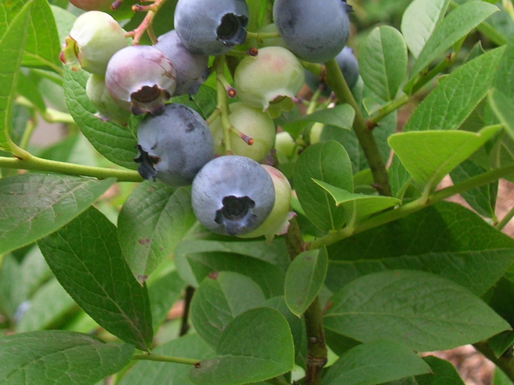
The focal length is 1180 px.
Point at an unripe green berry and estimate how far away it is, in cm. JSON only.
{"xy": [278, 208], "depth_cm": 21.7}
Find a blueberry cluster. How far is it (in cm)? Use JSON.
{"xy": [198, 22], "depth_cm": 20.1}
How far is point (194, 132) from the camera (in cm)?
20.6
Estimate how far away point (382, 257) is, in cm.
25.4
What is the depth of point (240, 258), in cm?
26.6
